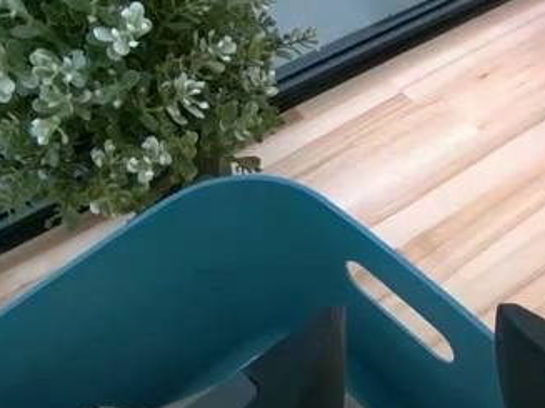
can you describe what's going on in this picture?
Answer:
a teal bin with an oval handle cutout sits on a light wooden surface, with dark gripper fingers over it at the bottom of the view. behind the bin there's a leafy green plant with pale tips, next to a black-framed edge with a grey panel.
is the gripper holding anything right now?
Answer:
no, it doesn't look like there's anything between the gripper's dark fingers.
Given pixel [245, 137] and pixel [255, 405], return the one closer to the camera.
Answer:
Pixel [255, 405].
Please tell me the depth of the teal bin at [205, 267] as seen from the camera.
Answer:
260 mm.
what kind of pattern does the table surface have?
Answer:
light wood grain in planks
